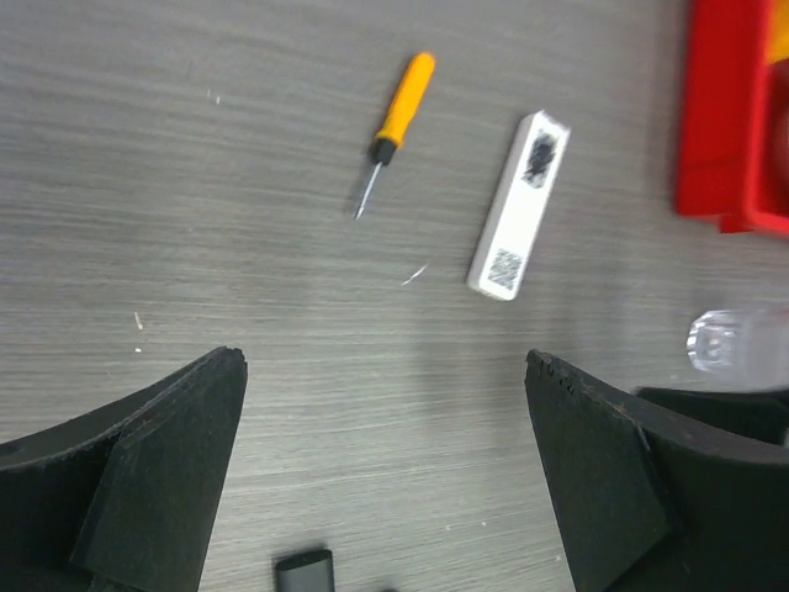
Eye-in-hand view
Query: How far off is the screwdriver at pixel x=414, y=83 from the hand's fingertips? (in cm)
Result: 24.8 cm, roughly.
Query: Robot, how far forward along the approach axis is the white remote at pixel x=506, y=246 from your fingertips? (in cm)
Result: Around 18.1 cm to go.
Query: So is the white remote at pixel x=506, y=246 left of the fingers, or right of them?
Result: The answer is right.
